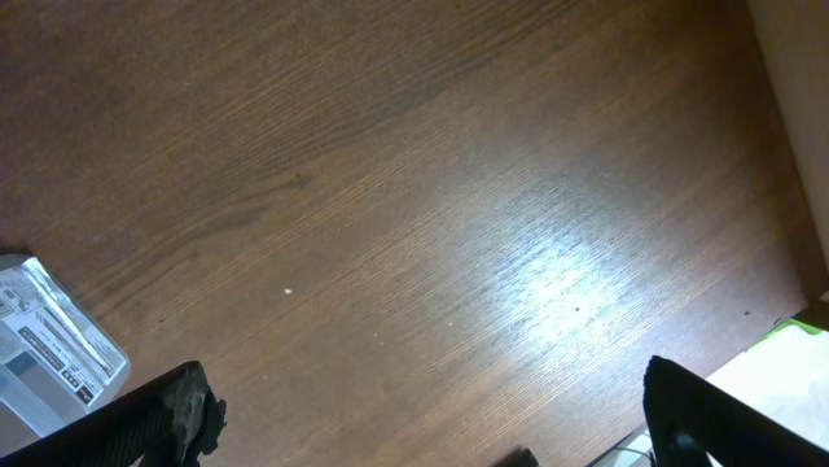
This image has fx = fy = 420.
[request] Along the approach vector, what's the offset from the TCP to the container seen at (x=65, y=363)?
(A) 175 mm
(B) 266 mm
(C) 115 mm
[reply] C
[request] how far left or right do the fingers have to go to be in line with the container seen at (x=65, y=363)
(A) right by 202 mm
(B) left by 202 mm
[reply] B
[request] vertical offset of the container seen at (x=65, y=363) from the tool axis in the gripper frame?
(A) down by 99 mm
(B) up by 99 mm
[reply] A
